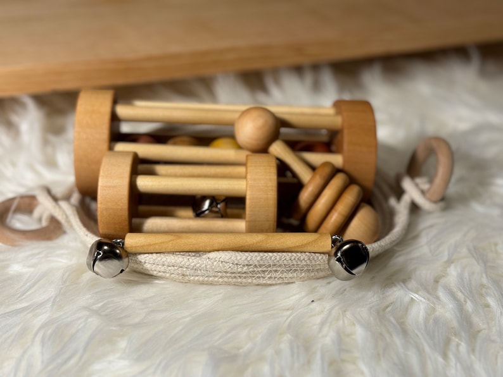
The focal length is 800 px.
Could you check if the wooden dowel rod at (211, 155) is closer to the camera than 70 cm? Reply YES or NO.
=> YES
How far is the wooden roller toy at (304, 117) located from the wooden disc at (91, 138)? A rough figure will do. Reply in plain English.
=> The distance from the wooden roller toy at (304, 117) to the wooden disc at (91, 138) is 12 cm.
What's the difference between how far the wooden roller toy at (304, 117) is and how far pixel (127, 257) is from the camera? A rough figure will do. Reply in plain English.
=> Subtracting the depth of pixel (127, 257) from that of the wooden roller toy at (304, 117) gives 6 cm.
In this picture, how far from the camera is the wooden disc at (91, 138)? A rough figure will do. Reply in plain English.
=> From the lens, the wooden disc at (91, 138) is about 43 cm away.
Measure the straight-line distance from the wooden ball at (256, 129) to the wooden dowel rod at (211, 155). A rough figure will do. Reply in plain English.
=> Measured in 3D, the distance from the wooden ball at (256, 129) to the wooden dowel rod at (211, 155) is 3 cm.
